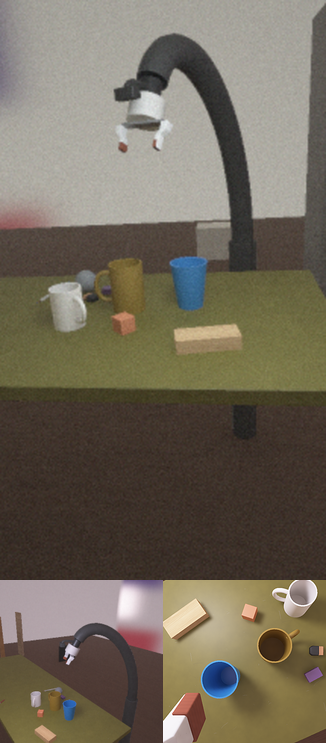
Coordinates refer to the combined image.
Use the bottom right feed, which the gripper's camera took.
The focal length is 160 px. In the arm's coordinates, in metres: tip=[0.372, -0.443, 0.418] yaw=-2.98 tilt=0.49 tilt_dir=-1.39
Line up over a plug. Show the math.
Plug: pixel (316, 650)
Spot straight below the gripper: (265, 672)
Gap right in the picture ~ 0.134 m
Gap up in the picture ~ 0.057 m
Picture right, in the arm's axes = (cos(yaw), sin(yaw)) = (cos(-2.98), sin(-2.98)) = (-0.987, -0.161)
Picture up, in the arm's axes = (-sin(yaw), cos(yaw)) = (0.161, -0.987)
Move = gap right * picture right + gap up * picture up = 0.134 * (-0.987, -0.161) + 0.057 * (0.161, -0.987) = (-0.123, -0.078) m
Goal = tip + move = (0.372, -0.443) + (-0.123, -0.078) = (0.249, -0.521) m
Length of the move = sqrt((-0.123)**2 + (-0.078)**2) = 0.146 m
Lined up before the move (within 0.02 m)? 0.146 >= 0.02, so no
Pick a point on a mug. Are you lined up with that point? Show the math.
Mug: pixel (275, 644)
Spot straight below the gripper: (265, 672)
Gap right in the picture ~ 0.028 m
Gap up in the picture ~ 0.077 m
Picture right, in the arm's axes = (cos(yaw), sin(yaw)) = (cos(-2.98), sin(-2.98)) = (-0.987, -0.161)
Picture up, in the arm's axes = (-sin(yaw), cos(yaw)) = (0.161, -0.987)
Move = gap right * picture right + gap up * picture up = 0.028 * (-0.987, -0.161) + 0.077 * (0.161, -0.987) = (-0.015, -0.081) m
Goal = tip + move = (0.372, -0.443) + (-0.015, -0.081) = (0.357, -0.524) m
Length of the move = sqrt((-0.015)**2 + (-0.081)**2) = 0.082 m
Lined up (within 0.02 m)? 0.082 >= 0.02, so no
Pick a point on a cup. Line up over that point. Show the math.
Cup: pixel (219, 679)
Spot straight below the gripper: (265, 672)
Gap right in the picture ~ -0.126 m
Gap up in the picture ~ -0.015 m
Picture right, in the arm's axes = (cos(yaw), sin(yaw)) = (cos(-2.98), sin(-2.98)) = (-0.987, -0.161)
Picture up, in the arm's axes = (-sin(yaw), cos(yaw)) = (0.161, -0.987)
Move = gap right * picture right + gap up * picture up = -0.126 * (-0.987, -0.161) + (-0.015) * (0.161, -0.987) = (0.122, 0.035) m
Goal = tip + move = (0.372, -0.443) + (0.122, 0.035) = (0.494, -0.408) m
Length of the move = sqrt(0.122**2 + 0.035**2) = 0.127 m
Lined up before the move (within 0.02 m)? 0.127 >= 0.02, so no
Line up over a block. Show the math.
Block: pixel (313, 674)
Spot straight below the gripper: (265, 672)
Gap right in the picture ~ 0.125 m
Gap up in the picture ~ -0.006 m
Picture right, in the arm's axes = (cos(yaw), sin(yaw)) = (cos(-2.98), sin(-2.98)) = (-0.987, -0.161)
Picture up, in the arm's axes = (-sin(yaw), cos(yaw)) = (0.161, -0.987)
Move = gap right * picture right + gap up * picture up = 0.125 * (-0.987, -0.161) + (-0.006) * (0.161, -0.987) = (-0.124, -0.014) m
Goal = tip + move = (0.372, -0.443) + (-0.124, -0.014) = (0.248, -0.457) m
Length of the move = sqrt((-0.124)**2 + (-0.014)**2) = 0.125 m
Lined up before the move (within 0.02 m)? 0.125 >= 0.02, so no
